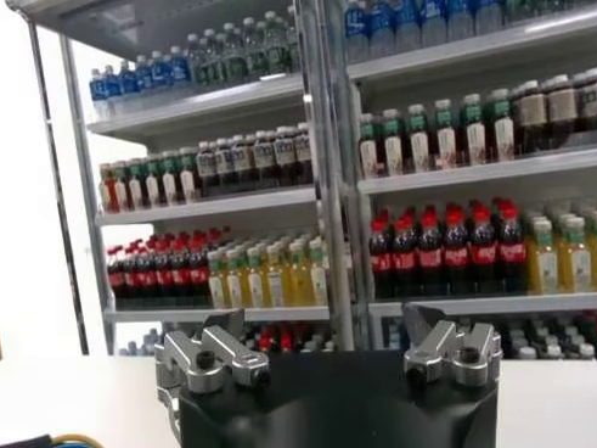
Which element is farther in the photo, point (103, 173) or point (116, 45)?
point (116, 45)

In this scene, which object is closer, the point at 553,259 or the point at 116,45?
the point at 553,259

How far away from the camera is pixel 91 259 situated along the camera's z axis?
7.843ft

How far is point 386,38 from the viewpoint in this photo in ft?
3.873

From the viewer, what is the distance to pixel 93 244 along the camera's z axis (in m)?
2.344

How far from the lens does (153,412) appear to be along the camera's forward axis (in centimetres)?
57.9

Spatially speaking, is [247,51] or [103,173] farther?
[103,173]

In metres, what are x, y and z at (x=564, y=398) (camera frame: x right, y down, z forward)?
(0.317, 0.207, 0.461)

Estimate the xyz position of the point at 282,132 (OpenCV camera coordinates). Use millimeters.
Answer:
(-49, -288, 1272)

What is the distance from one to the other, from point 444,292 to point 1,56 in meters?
2.793

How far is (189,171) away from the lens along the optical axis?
1383 millimetres

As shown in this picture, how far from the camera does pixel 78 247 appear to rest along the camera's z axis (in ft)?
7.922

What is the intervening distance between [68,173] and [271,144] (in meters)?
1.665

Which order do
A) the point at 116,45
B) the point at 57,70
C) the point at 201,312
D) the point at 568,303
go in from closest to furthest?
the point at 568,303 → the point at 201,312 → the point at 116,45 → the point at 57,70

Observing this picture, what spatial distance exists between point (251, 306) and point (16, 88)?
7.071 feet

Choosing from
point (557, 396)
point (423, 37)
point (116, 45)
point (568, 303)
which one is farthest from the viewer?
point (116, 45)

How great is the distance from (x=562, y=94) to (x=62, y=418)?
1.261 m

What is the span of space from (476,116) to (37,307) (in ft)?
8.835

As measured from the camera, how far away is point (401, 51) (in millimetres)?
1171

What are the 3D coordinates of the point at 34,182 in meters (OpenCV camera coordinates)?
(-1.574, -0.250, 2.457)

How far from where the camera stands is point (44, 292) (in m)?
2.514

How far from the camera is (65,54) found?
7.156ft

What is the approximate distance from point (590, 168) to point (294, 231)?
102.8cm
